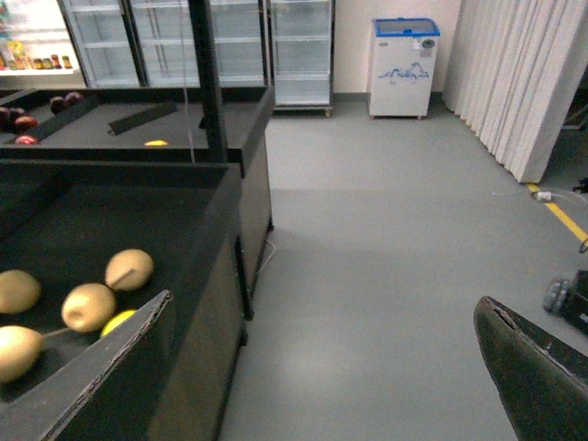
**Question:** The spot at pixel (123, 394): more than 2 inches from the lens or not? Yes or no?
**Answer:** Yes.

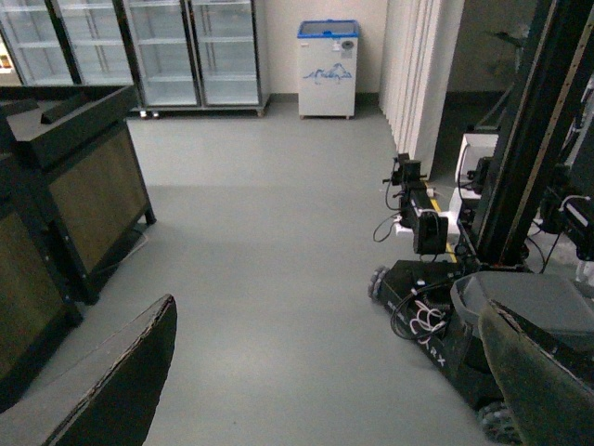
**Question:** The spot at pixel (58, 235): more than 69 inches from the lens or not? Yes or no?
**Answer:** No.

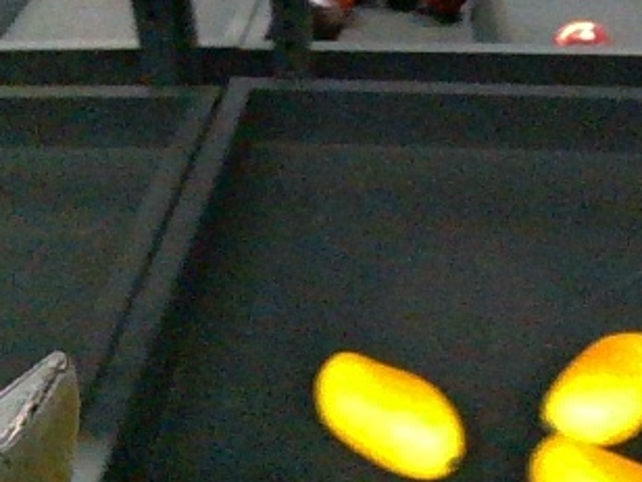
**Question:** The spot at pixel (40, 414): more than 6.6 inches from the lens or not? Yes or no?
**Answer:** No.

